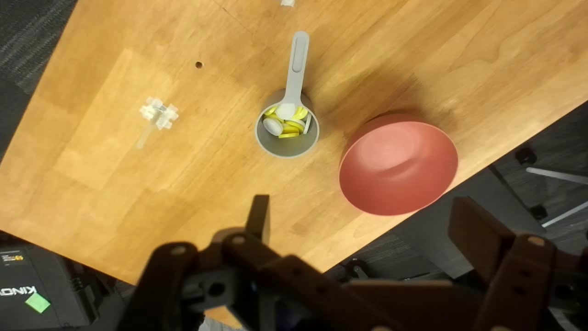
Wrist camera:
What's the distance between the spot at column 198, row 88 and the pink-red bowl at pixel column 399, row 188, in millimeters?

346 millimeters.

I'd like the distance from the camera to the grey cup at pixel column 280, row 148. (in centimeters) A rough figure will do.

48 centimeters.

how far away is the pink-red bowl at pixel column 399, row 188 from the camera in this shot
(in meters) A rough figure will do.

0.55 meters.

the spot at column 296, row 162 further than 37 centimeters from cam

Yep.

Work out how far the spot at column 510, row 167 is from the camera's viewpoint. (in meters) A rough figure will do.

1.50 meters.

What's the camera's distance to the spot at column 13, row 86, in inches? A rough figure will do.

49 inches.

